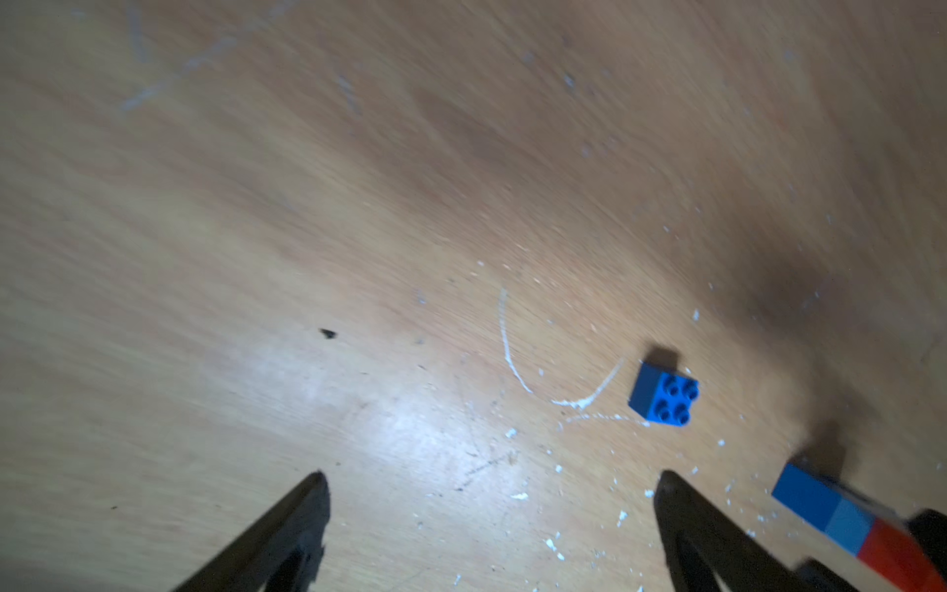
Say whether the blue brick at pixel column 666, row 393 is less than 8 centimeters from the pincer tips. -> no
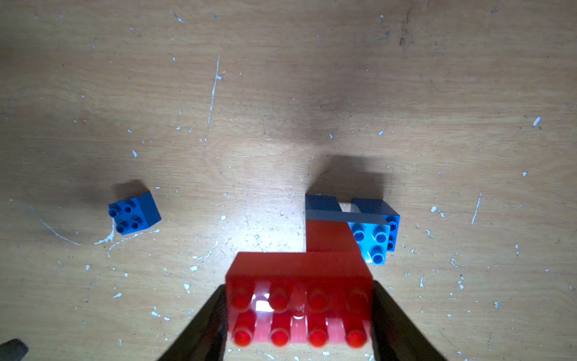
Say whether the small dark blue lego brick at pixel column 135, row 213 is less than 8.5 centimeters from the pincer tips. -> no
